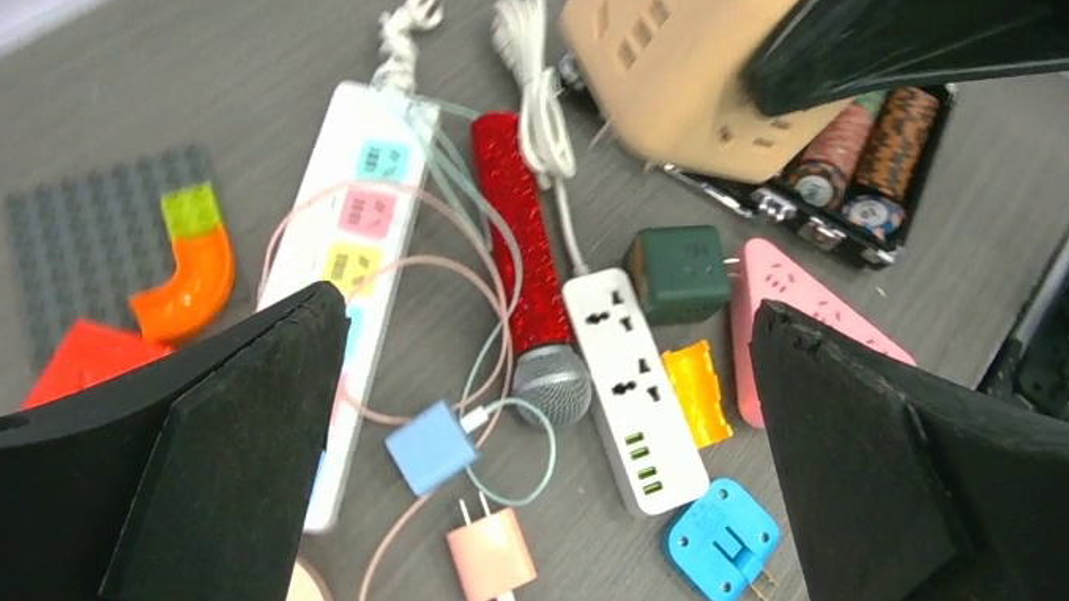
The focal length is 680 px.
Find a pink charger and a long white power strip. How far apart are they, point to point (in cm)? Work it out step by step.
Pink charger: pixel (773, 279), depth ≈ 49.0 cm
Long white power strip: pixel (658, 464), depth ≈ 42.5 cm
Difference in the image plane ≈ 14.3 cm
Depth difference = 49.0 - 42.5 = 6.5 cm
Straight-line distance = sqrt(difference in the image plane^2 + depth difference^2) = sqrt(14.3^2 + 6.5^2) = 15.7 cm
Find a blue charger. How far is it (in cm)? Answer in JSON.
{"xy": [722, 538], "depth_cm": 42.5}
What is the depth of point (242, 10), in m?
0.558
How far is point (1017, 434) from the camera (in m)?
0.072
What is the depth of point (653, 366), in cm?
45.2
